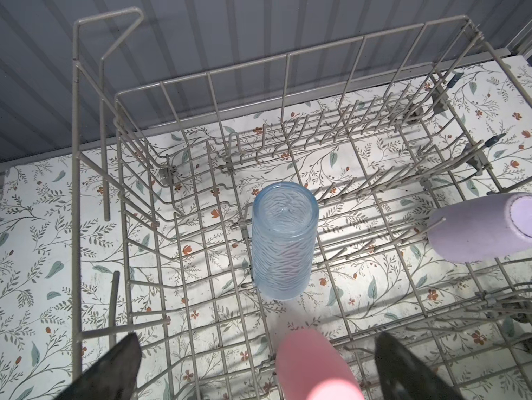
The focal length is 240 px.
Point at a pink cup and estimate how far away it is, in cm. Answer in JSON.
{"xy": [316, 379], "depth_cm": 21.3}
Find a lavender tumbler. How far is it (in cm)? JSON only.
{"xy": [497, 225], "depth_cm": 25.7}
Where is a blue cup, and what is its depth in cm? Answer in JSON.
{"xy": [286, 210], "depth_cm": 23.0}
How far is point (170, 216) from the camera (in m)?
0.421
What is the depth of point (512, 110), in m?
0.471
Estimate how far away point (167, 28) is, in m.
0.351
